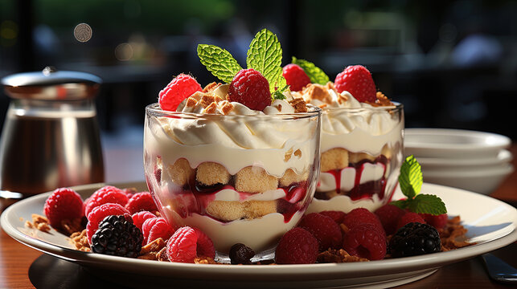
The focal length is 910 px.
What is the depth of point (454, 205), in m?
0.55
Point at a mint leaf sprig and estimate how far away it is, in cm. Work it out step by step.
Location: (254, 59)
Endpoints: (198, 55), (281, 65)
Size in the image = √((281 - 198)² + (65 - 55)²) = 84 px
Real size ≈ 4.3 cm
Depth = focal length · real size / size in the image = 910 · 4.3 / 84 = 46.6 cm
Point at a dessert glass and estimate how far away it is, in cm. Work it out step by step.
Location: (232, 172)
Endpoints: (144, 161), (316, 184)
Size in the image = √((316 - 144)² + (184 - 161)²) = 174 px
Real size ≈ 8.3 cm
Depth = focal length · real size / size in the image = 910 · 8.3 / 174 = 43.4 cm
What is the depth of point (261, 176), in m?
0.43
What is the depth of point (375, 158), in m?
0.51
